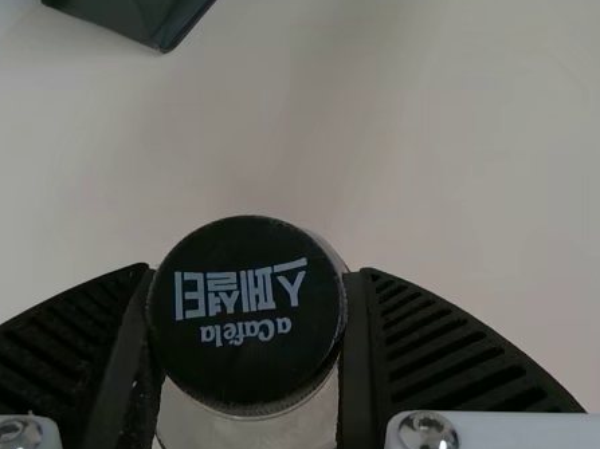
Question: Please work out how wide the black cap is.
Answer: about 38 millimetres

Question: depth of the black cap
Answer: about 103 millimetres

